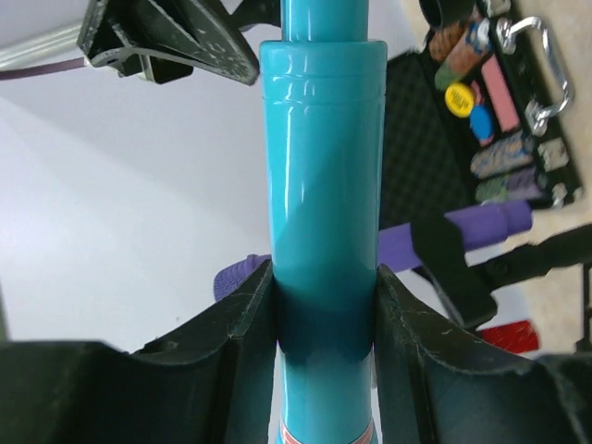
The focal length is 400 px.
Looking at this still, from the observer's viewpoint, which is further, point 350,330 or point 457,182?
point 457,182

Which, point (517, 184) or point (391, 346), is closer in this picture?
point (391, 346)

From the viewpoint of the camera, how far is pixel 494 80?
48.4 centimetres

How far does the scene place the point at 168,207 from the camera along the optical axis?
819 millimetres

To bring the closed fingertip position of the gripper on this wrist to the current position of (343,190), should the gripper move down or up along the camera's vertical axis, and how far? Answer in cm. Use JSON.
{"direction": "up", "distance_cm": 2.7}

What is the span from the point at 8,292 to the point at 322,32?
97.7 cm

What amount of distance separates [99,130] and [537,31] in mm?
796

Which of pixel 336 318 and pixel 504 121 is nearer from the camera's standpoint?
pixel 336 318

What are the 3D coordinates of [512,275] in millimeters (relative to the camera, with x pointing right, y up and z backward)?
(144, -35, -255)

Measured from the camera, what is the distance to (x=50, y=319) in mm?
832

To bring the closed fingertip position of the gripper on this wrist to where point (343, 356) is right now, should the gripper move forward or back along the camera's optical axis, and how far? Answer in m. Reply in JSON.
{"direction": "back", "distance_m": 0.027}

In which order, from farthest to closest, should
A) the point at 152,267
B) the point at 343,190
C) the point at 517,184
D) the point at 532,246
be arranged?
1. the point at 152,267
2. the point at 517,184
3. the point at 532,246
4. the point at 343,190

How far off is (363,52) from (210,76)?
80.7 cm

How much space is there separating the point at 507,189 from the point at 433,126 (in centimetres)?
20.3

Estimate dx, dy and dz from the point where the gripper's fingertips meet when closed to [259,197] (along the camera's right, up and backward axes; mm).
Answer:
(-81, 68, -649)

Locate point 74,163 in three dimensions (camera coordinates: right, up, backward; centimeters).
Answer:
(-45.3, 12.1, -85.0)

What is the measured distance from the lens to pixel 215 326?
0.288ft

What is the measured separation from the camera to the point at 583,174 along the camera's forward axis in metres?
0.411

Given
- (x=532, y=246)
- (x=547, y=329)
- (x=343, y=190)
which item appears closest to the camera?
(x=343, y=190)

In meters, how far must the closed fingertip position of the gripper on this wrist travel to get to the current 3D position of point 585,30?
0.376

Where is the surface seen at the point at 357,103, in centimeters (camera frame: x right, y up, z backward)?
(1.5, 2.8, -9.3)

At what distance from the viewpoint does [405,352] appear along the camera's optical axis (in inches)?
3.28

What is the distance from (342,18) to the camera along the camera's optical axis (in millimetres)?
90

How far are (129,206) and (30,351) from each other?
2.803 ft

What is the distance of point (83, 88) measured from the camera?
860 millimetres

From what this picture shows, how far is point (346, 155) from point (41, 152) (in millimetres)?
944

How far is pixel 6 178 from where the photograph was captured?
2.844 ft
